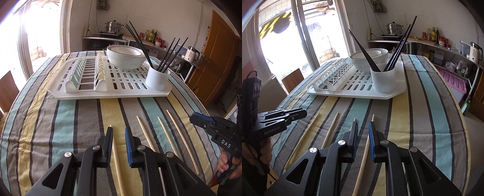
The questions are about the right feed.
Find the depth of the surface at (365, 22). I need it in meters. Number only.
1.126
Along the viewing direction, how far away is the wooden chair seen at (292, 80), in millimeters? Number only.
916
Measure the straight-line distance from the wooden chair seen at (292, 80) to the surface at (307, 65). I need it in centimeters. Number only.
31.1
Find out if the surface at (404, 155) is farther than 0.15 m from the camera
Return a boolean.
false
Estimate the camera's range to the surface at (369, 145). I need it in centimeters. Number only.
16.1
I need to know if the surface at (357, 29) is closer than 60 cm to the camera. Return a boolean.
false
